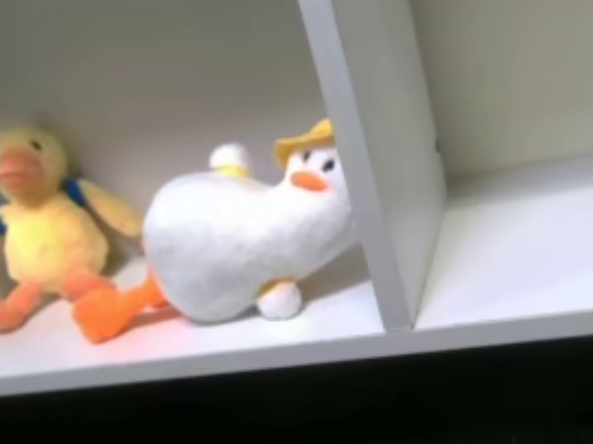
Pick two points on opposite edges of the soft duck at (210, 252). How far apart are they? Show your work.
Real span ≈ 7.3 cm
Edges: (192, 176), (227, 318)
Apparent span = √((227 − 192)² + (318 − 176)²) = 146 px
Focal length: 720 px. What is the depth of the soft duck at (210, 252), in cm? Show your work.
Distance from the camera = focal length × real span / apparent span = 720 × 7.3 / 146 = 36.0 cm
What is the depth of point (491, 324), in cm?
30.9
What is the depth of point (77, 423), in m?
0.515
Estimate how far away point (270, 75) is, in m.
0.443
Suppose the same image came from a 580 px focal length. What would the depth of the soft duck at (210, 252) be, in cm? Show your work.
Distance from the camera = focal length × real span / apparent span = 580 × 7.3 / 146 = 29.0 cm
